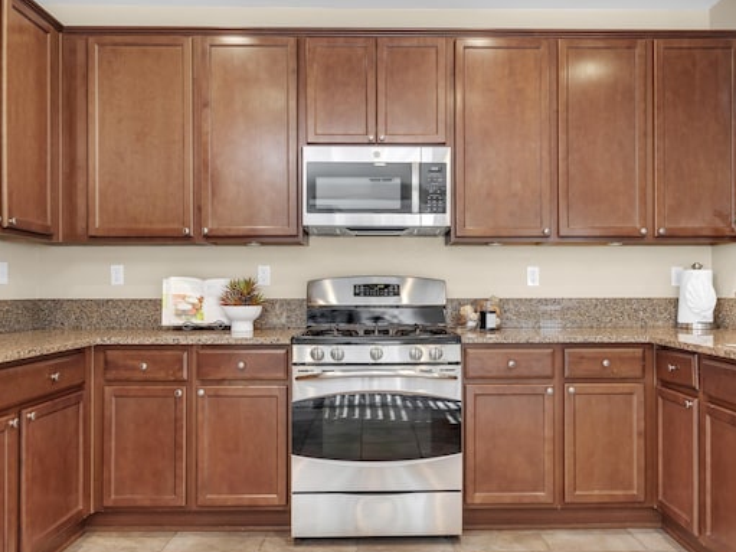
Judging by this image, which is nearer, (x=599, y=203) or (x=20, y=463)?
(x=20, y=463)

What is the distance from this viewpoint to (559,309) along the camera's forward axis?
3280 mm

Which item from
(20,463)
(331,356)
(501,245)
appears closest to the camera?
(20,463)

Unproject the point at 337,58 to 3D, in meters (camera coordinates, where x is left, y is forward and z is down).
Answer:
(0.15, 2.96, -1.10)

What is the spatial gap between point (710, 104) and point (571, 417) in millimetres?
1766

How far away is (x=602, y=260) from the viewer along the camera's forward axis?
3.31 meters

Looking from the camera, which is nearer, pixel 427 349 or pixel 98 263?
pixel 427 349

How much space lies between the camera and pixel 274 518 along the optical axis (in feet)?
9.18

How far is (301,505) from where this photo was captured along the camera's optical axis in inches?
104

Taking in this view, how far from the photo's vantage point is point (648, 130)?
2.95 metres

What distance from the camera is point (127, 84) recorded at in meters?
2.97

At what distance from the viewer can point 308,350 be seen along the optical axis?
8.74 feet

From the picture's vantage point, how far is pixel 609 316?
3282 millimetres

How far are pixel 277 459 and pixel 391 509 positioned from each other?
572 mm

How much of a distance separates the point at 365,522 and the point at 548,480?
2.89 feet

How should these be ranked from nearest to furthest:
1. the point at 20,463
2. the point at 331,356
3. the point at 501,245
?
the point at 20,463, the point at 331,356, the point at 501,245

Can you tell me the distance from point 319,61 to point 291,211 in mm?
772

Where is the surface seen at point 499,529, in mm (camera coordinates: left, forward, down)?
(-632, 2764, 1221)

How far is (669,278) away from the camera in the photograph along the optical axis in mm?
3288

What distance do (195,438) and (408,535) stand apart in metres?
1.08

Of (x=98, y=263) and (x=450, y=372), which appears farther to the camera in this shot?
(x=98, y=263)

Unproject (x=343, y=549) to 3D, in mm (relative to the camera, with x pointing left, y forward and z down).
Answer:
(109, 2588, 1228)

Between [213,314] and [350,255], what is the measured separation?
2.68 feet
